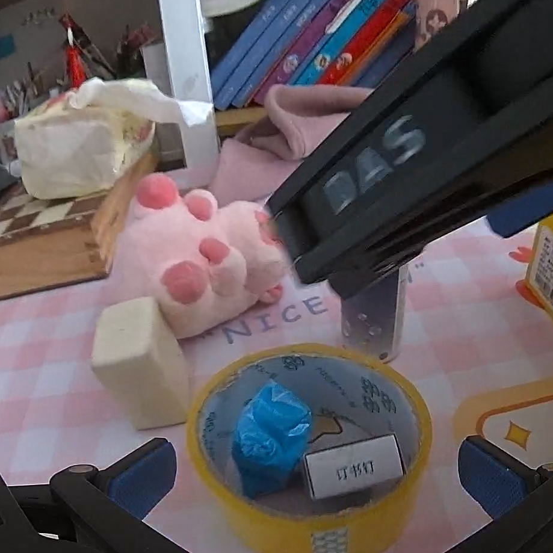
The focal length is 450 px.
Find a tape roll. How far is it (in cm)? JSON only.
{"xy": [342, 383], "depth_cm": 19.4}
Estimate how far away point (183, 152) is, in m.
0.480
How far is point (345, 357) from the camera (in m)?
0.185
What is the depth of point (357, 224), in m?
0.068
